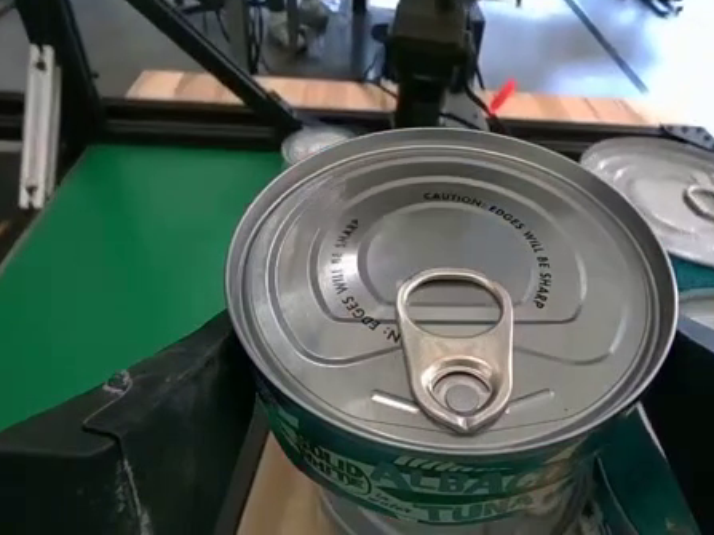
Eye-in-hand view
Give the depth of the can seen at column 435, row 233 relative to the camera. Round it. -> Around 11 cm.
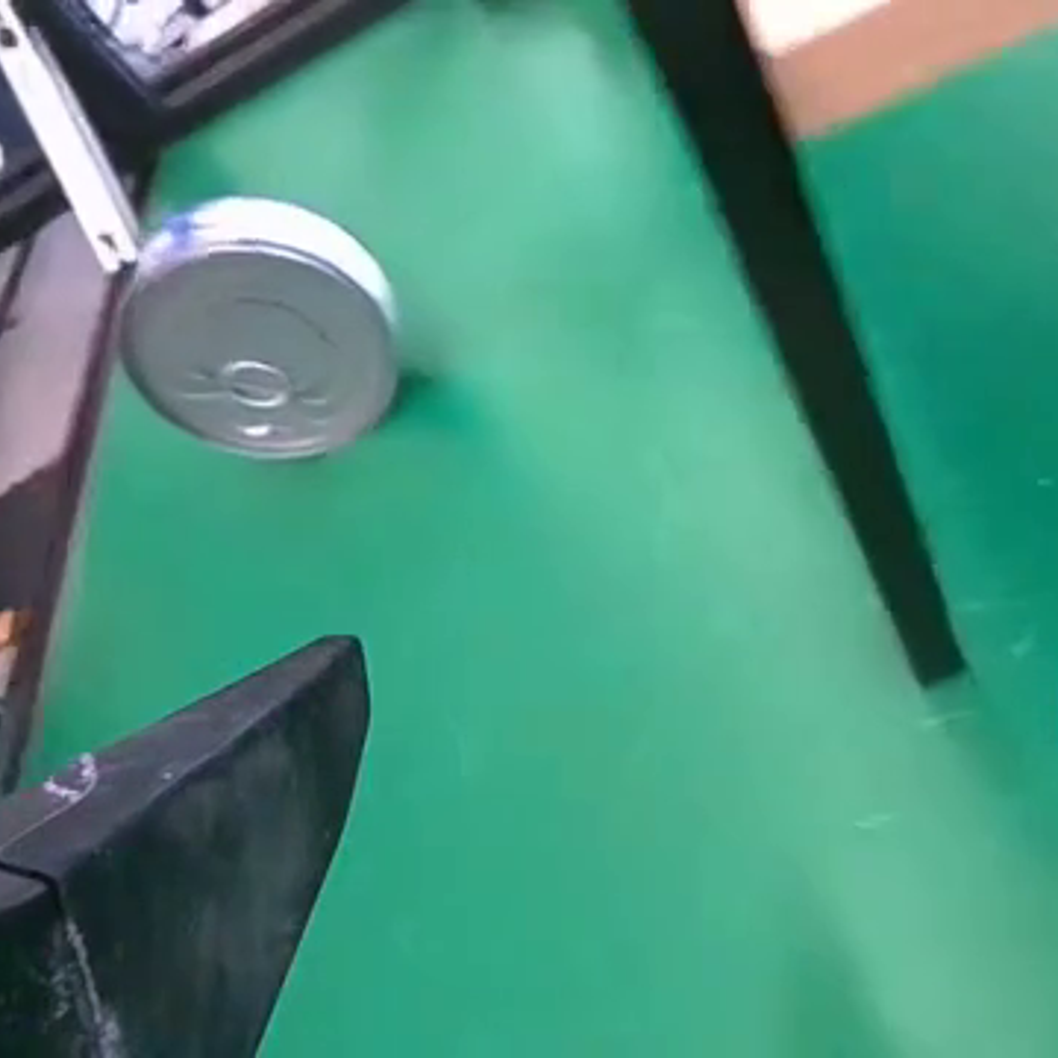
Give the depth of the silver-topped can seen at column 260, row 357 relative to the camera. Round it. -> Around 31 cm.
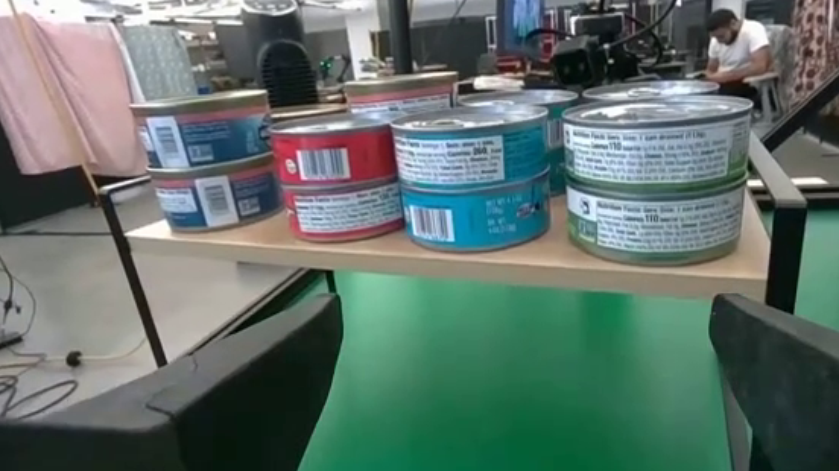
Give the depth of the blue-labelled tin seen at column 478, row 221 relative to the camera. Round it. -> Around 25 cm.
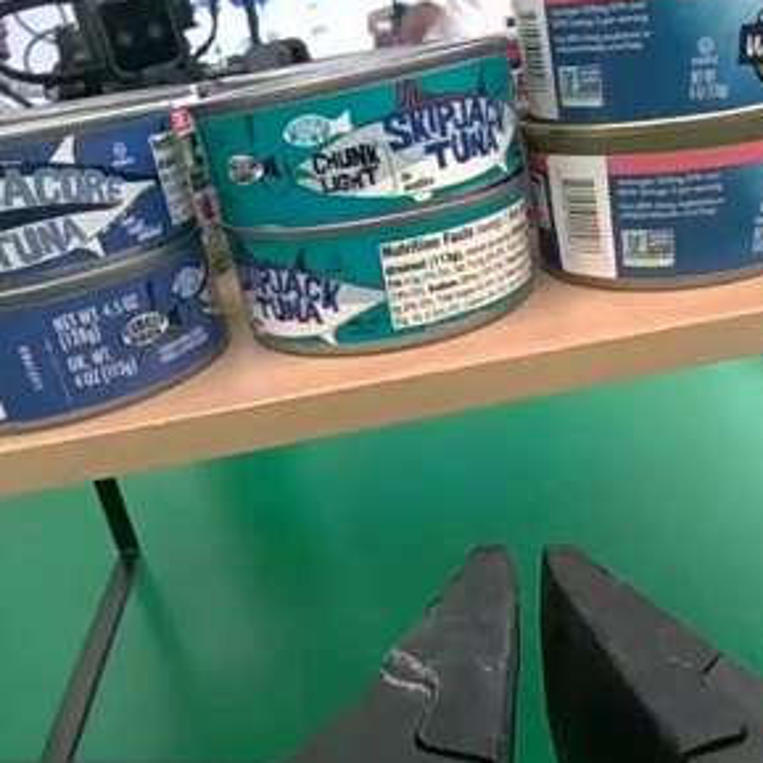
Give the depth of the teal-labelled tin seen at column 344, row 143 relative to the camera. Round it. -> Around 20 cm.
